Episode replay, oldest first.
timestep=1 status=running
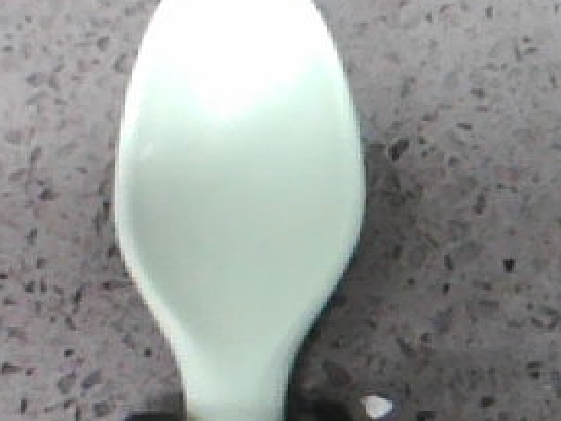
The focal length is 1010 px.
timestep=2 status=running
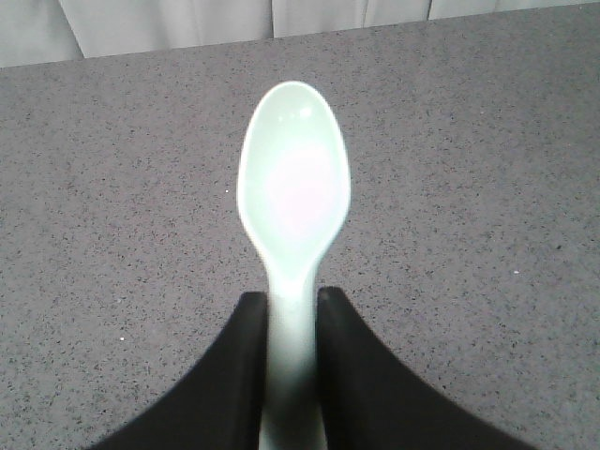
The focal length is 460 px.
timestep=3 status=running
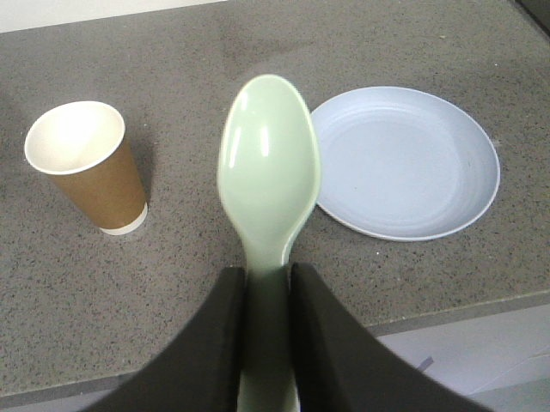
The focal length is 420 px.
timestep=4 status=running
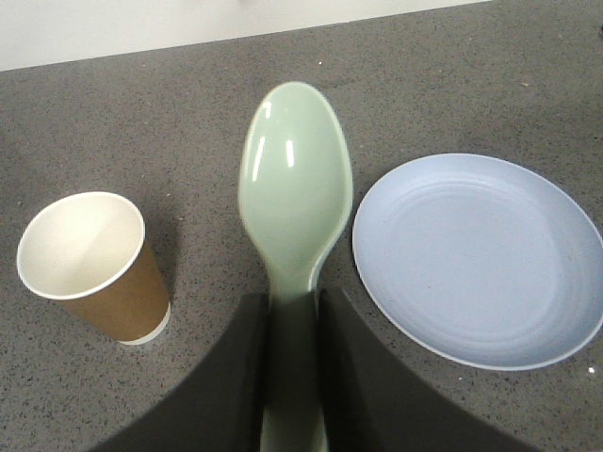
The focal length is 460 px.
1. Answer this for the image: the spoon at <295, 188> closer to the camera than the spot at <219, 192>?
yes
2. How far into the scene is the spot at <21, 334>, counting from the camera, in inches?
~17.0 inches
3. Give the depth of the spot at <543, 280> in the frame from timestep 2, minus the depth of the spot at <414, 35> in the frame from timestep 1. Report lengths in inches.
11.2 inches
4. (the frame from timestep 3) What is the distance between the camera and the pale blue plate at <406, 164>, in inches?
~19.5 inches
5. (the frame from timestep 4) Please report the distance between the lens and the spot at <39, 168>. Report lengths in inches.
~21.6 inches
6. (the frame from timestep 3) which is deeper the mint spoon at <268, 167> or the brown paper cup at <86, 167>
the brown paper cup
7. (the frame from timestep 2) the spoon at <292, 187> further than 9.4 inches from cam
no
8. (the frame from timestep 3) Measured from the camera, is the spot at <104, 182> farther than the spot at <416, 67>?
no
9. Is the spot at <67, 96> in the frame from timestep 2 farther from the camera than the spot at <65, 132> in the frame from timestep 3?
yes
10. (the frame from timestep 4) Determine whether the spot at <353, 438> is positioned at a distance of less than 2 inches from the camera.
no
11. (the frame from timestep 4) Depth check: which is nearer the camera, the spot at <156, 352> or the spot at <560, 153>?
the spot at <156, 352>
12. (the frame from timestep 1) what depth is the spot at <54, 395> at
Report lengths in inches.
~5.2 inches
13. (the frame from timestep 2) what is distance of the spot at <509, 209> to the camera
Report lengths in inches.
~18.9 inches
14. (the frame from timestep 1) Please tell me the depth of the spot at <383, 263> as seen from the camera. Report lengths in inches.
~5.4 inches
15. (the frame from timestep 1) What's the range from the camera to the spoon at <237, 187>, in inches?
~5.2 inches
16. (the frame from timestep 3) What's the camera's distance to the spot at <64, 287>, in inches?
~17.3 inches
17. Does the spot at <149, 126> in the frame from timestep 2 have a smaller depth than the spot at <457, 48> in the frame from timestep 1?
no
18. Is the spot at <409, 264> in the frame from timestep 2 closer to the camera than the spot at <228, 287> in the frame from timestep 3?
no
